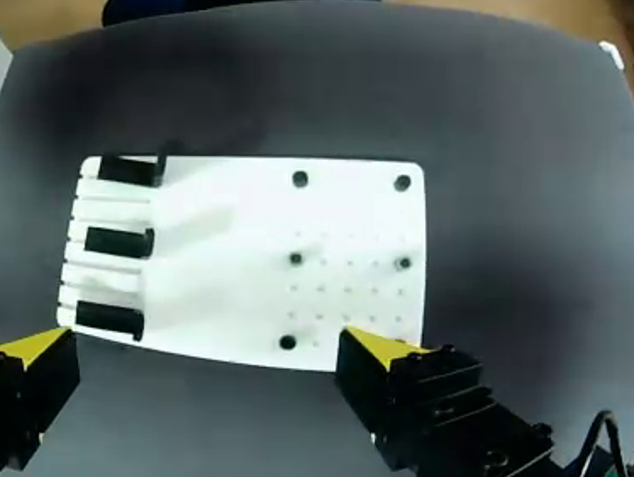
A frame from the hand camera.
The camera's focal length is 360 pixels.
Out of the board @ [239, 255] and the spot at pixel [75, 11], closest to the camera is the board @ [239, 255].
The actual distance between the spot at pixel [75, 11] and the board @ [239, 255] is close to 1.860 m.
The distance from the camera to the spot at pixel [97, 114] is 0.292 m.
